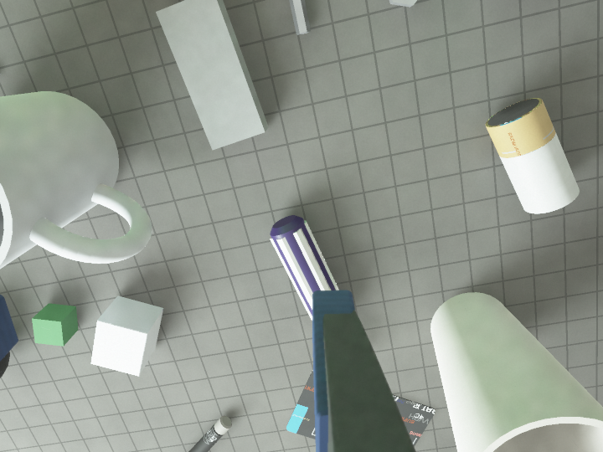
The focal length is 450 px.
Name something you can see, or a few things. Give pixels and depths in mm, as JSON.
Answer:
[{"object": "battery", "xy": [533, 156], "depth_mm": 206}, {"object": "screwdriver", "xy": [301, 259], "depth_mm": 235}, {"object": "block", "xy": [213, 70], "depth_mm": 208}, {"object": "mug", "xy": [60, 180], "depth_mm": 187}, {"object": "cup", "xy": [508, 384], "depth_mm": 181}]

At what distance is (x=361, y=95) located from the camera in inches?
8.81

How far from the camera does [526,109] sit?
0.671 ft

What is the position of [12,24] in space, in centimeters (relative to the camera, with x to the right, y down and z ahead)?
(-14.1, -9.9, 21.9)

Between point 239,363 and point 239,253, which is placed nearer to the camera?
point 239,253

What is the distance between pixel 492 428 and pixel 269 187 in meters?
0.15

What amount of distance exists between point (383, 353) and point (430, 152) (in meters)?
0.13

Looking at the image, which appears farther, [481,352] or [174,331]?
[174,331]

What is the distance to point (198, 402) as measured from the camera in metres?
0.30

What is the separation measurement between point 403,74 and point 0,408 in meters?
0.34

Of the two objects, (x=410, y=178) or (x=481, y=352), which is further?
(x=410, y=178)

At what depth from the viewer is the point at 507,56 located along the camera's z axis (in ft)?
0.70

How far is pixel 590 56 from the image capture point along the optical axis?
0.21 m

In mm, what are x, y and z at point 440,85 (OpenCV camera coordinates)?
(68, -69, 221)

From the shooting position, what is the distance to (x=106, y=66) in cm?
22.4

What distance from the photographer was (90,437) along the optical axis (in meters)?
0.31

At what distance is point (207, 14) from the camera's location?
19.9cm

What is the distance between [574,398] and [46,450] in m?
0.34
